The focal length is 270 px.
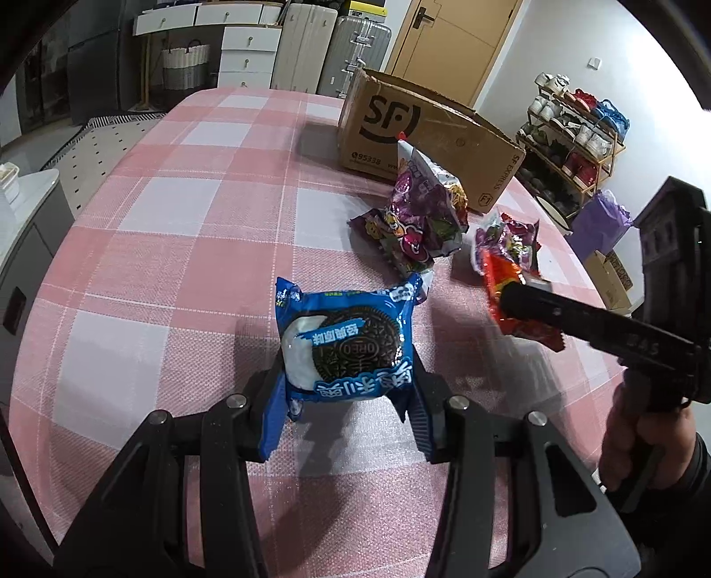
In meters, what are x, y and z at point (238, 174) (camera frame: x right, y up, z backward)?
(-0.104, 0.101, -0.233)

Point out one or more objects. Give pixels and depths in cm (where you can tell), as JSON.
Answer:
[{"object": "blue Oreo packet", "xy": [345, 343], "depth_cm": 9.6}, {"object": "SF cardboard box", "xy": [422, 134], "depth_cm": 24.4}, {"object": "shoe rack", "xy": [573, 134]}, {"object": "purple bag", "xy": [600, 222]}, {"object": "pink checked tablecloth", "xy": [178, 249], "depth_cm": 16.5}]

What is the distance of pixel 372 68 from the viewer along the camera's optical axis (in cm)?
134.8

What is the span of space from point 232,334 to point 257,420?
0.081m

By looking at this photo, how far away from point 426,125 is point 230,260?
0.223m

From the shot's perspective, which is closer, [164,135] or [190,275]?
[190,275]

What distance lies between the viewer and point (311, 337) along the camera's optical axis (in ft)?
0.330

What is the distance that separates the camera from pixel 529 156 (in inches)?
58.23

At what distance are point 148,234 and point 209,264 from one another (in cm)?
6.2

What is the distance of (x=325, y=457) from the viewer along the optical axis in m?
0.115

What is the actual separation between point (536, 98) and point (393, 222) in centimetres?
196.1

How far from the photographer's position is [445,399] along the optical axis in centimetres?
7.7

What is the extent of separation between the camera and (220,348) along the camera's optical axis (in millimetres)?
135

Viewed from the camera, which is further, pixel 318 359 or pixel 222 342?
pixel 222 342

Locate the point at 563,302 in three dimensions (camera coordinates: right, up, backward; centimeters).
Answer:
(12.8, -1.3, -12.4)

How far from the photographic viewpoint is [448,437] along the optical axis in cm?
6.5

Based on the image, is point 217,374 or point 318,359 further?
point 217,374

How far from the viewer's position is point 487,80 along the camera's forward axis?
6.079ft
